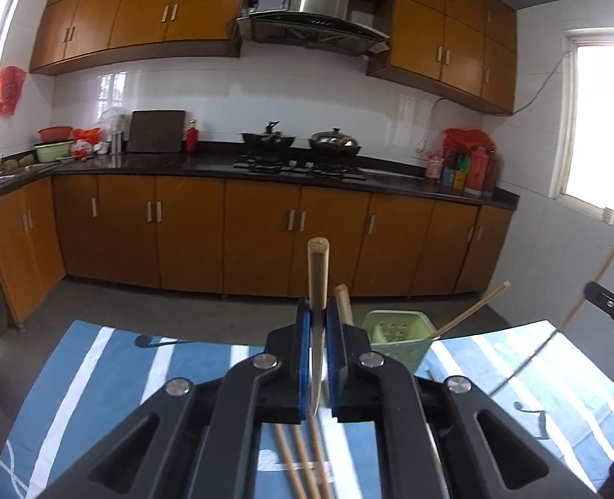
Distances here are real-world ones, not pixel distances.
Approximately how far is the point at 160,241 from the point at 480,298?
2.329m

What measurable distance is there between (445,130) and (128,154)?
2353 millimetres

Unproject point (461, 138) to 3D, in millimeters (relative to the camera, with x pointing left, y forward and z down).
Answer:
(-1173, 1805, -836)

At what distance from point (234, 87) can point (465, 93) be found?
62.30 inches

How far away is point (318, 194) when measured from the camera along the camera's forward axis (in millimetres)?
1432

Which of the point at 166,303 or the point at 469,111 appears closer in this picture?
the point at 166,303

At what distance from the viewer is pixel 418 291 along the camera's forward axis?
5.904 feet

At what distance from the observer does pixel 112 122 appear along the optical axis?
1.490 meters

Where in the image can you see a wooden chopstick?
(319, 277)

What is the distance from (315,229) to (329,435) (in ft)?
4.036

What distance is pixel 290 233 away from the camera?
1.500 m

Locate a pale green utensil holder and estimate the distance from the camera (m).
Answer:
(399, 333), 0.394 m

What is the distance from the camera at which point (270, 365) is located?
0.245 feet

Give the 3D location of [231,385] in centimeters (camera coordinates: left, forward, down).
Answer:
(2.0, 6.5, 3.5)

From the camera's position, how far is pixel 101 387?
31.3cm

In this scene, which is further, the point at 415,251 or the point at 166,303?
the point at 415,251

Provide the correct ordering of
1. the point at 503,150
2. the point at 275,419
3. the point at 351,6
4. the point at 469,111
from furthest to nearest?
the point at 469,111 > the point at 503,150 > the point at 351,6 > the point at 275,419

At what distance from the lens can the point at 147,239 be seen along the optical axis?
4.557ft

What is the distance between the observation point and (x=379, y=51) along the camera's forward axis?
56.04 inches
